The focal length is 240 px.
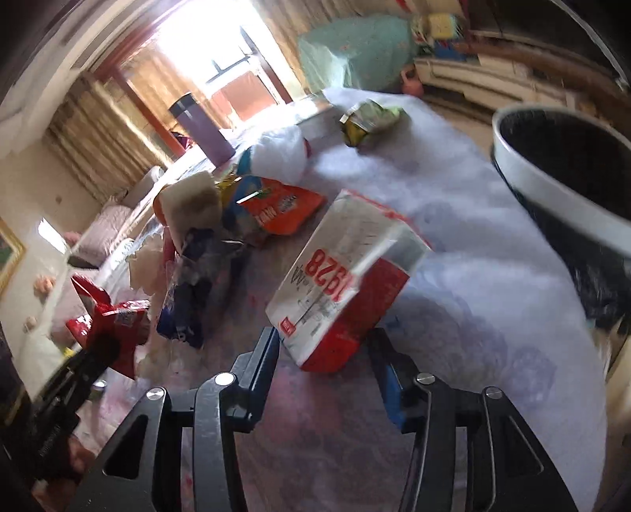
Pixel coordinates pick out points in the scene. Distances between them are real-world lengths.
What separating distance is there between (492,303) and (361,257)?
76 millimetres

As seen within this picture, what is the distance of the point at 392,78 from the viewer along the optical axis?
1.256 m

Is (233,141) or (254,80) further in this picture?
(254,80)

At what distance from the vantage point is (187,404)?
0.064 meters

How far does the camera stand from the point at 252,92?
2.575 meters

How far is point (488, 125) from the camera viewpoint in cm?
88.8

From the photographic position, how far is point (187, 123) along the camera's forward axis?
0.391m

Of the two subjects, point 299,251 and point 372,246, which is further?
point 299,251

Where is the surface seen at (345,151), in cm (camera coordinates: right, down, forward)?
(2.9, -13.6, 25.3)

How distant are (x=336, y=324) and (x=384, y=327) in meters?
0.042

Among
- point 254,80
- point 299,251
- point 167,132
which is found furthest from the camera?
point 254,80

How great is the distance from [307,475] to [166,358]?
184 mm

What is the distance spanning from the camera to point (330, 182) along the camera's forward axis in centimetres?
22.5

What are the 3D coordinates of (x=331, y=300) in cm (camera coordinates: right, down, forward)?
(0.5, 1.2, 10.3)

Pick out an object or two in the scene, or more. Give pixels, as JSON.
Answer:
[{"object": "white-rimmed bin", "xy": [551, 186]}]

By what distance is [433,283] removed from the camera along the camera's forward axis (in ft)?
0.419

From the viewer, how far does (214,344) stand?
18.0 centimetres

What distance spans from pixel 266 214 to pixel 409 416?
0.182 metres
